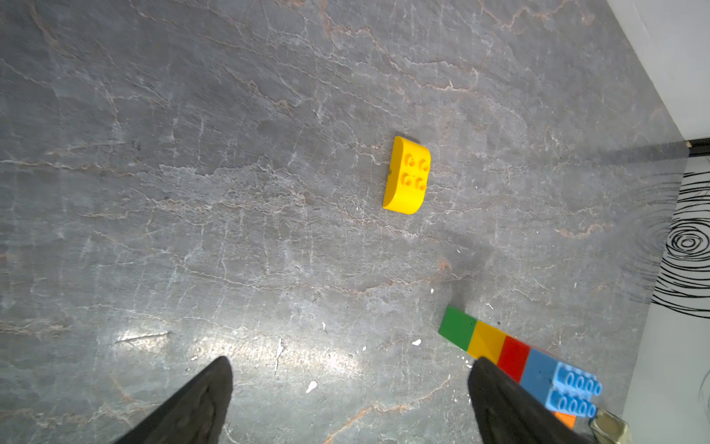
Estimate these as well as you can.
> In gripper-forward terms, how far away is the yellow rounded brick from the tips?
14.8 cm.
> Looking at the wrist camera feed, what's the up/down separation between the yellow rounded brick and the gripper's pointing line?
Up 2.7 cm.
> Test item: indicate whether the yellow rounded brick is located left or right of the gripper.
Right.
